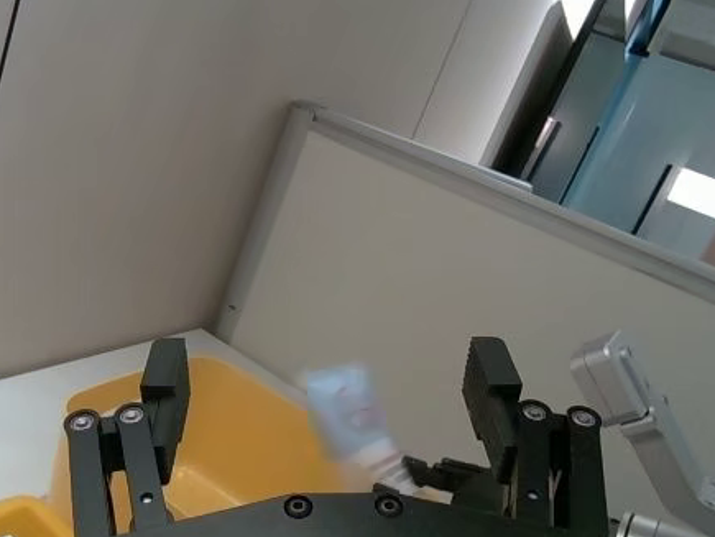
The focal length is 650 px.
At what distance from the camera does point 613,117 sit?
3.733 meters

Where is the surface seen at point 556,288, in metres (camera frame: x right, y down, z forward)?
(0.223, 0.023, 0.751)

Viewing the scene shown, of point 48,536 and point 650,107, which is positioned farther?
point 650,107

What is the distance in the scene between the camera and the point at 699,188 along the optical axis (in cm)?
356.6

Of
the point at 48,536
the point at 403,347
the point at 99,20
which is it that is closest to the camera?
the point at 48,536

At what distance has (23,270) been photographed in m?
0.604

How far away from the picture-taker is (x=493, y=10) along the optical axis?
1.395 meters

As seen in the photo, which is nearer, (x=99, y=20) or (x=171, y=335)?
(x=99, y=20)

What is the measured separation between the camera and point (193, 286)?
887mm

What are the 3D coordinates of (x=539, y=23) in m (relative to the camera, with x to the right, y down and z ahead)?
(0.475, -0.642, 1.746)

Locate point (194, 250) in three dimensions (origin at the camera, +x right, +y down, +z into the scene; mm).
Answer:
(-216, -24, 848)

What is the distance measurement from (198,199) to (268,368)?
0.937 feet

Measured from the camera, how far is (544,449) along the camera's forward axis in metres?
0.153

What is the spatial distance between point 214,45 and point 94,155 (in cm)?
17.9

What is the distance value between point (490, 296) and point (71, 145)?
1.617 feet

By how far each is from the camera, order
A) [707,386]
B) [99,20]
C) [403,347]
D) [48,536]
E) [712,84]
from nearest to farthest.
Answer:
[48,536] < [99,20] < [707,386] < [403,347] < [712,84]

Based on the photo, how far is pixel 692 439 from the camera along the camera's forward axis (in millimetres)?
696

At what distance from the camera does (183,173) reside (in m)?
0.747

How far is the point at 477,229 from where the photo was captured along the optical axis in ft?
2.593

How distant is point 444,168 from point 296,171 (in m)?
0.218

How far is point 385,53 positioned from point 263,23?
0.350 m

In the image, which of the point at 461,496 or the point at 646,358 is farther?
the point at 646,358

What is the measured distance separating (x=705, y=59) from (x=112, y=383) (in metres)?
3.844
